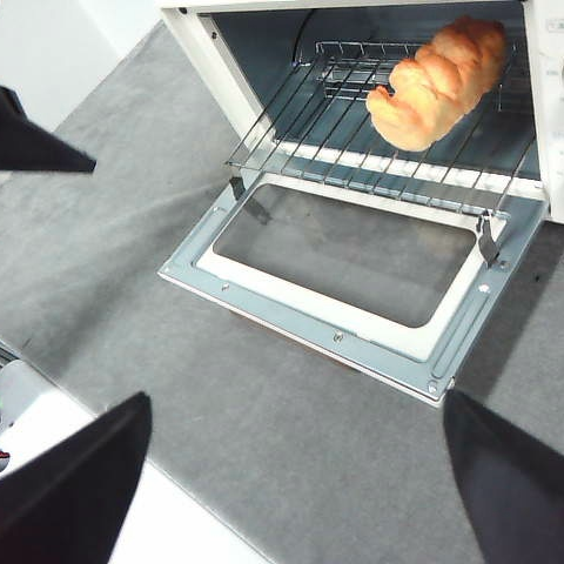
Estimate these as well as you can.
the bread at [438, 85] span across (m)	0.055
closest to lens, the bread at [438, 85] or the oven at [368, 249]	bread
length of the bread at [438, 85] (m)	0.114
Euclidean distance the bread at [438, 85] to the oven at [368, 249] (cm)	15.0
